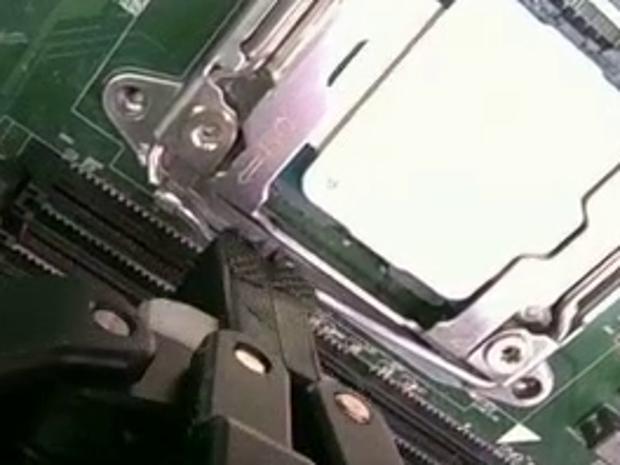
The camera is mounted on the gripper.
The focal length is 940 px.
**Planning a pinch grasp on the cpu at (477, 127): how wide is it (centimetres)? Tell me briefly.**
The width of the cpu at (477, 127) is 4.3 cm.

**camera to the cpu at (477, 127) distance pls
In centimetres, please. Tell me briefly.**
The depth of the cpu at (477, 127) is 14.5 cm.

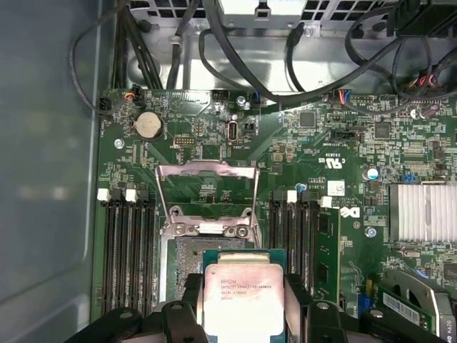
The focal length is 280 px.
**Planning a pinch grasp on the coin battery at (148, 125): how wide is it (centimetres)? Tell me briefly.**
The width of the coin battery at (148, 125) is 2.3 cm.

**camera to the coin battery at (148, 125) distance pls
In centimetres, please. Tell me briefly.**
The depth of the coin battery at (148, 125) is 21.6 cm.

